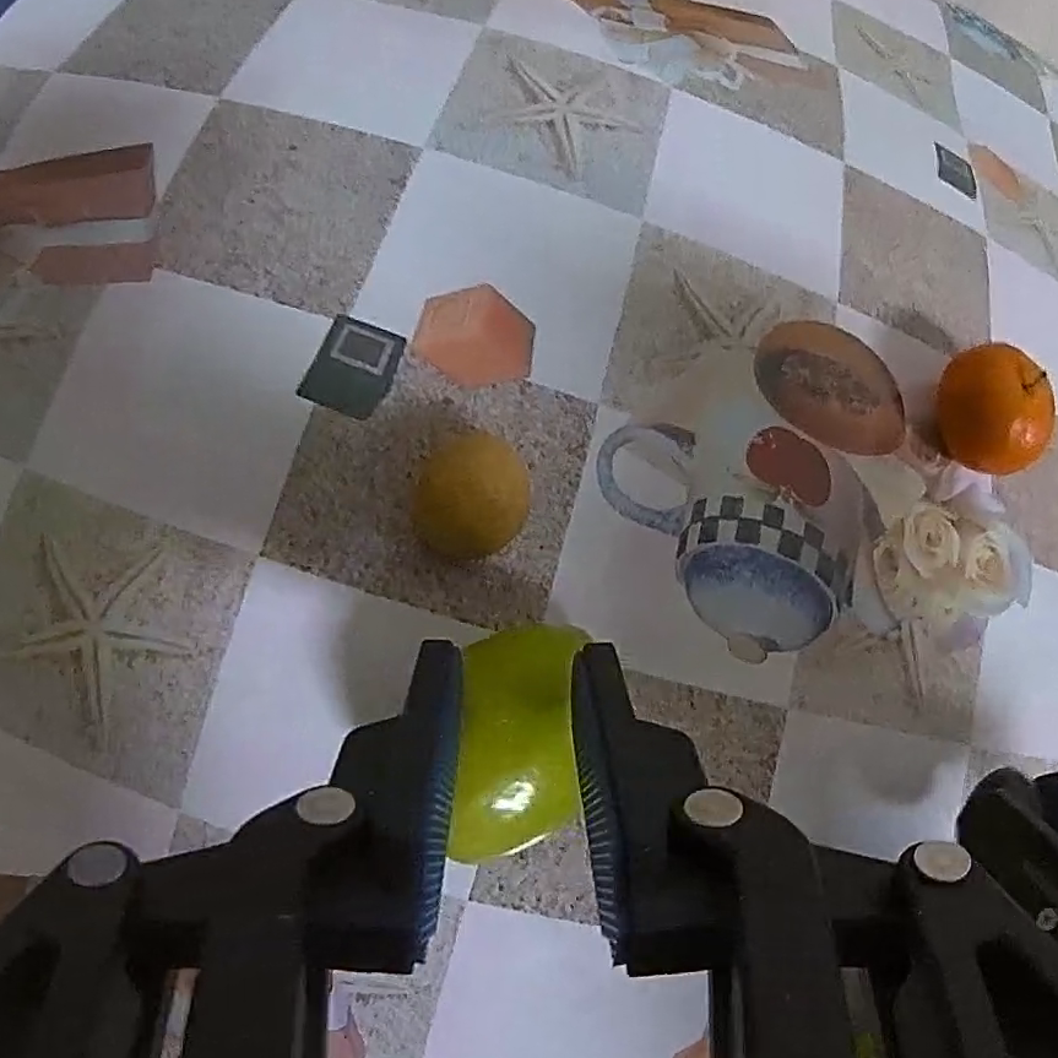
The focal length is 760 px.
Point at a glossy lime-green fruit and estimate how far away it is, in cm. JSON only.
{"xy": [515, 743], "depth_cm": 12.3}
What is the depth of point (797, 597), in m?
0.18
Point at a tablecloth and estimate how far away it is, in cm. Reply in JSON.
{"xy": [742, 167], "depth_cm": 22.5}
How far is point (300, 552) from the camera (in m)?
0.17
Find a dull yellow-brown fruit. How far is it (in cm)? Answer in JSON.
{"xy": [468, 506], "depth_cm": 15.5}
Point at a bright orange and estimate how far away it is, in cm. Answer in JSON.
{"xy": [996, 406], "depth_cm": 18.1}
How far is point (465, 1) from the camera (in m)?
0.23
